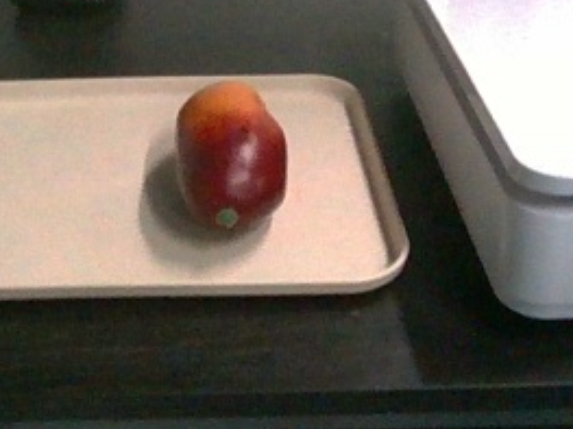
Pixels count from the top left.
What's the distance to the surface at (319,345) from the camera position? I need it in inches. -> 16 in.
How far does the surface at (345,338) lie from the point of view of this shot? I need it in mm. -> 411 mm.
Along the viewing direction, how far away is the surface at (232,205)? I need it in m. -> It's about 0.43 m away.
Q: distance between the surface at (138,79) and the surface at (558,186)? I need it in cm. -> Approximately 33 cm.
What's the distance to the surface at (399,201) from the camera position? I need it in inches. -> I'd say 19 in.
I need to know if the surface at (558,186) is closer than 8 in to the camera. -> No.
